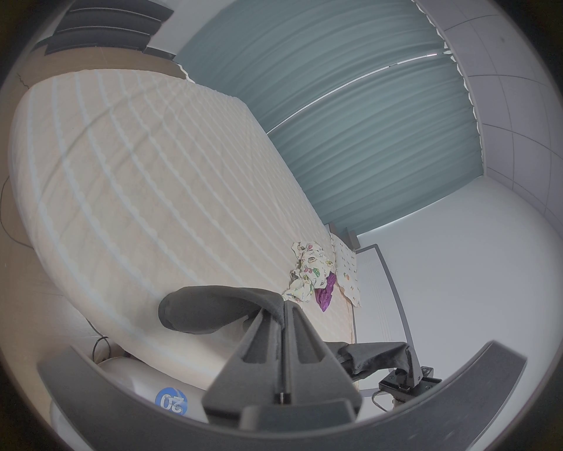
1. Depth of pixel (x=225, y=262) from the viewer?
I'd estimate 15.0 inches.
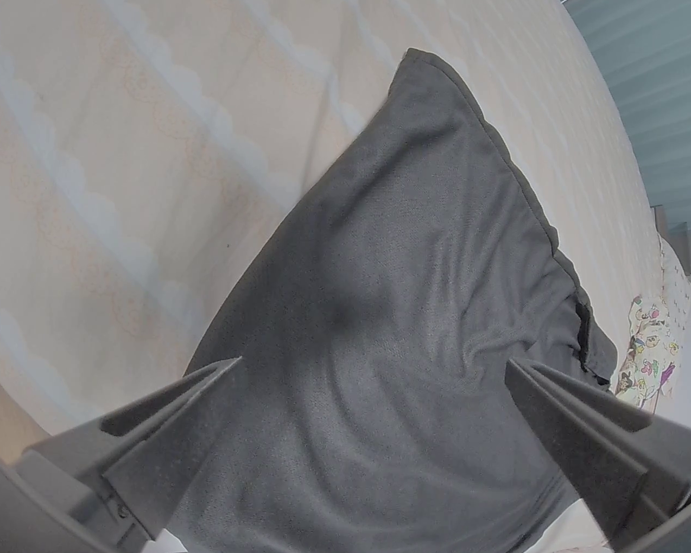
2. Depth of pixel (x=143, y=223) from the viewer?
I'd estimate 4.6 inches.
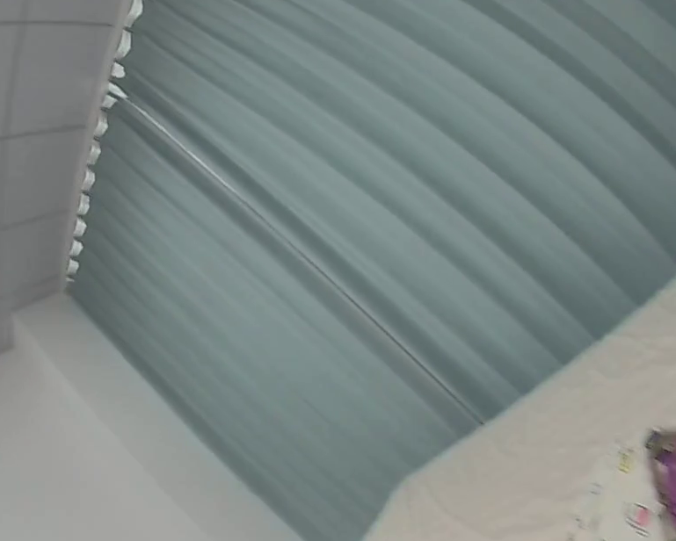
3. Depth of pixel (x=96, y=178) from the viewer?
I'd estimate 103.3 inches.
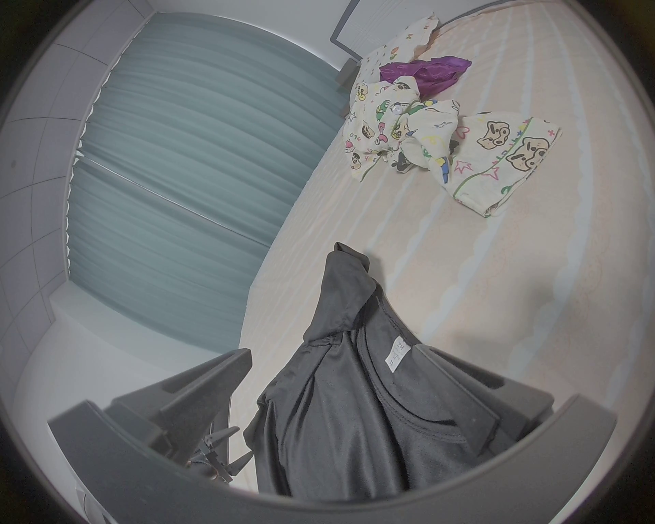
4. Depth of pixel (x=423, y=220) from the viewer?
I'd estimate 7.8 inches.
